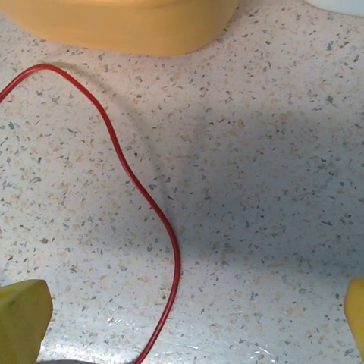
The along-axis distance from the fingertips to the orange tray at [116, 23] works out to 79 mm.
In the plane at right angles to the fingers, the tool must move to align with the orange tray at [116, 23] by 35 mm to the left and 79 mm up.
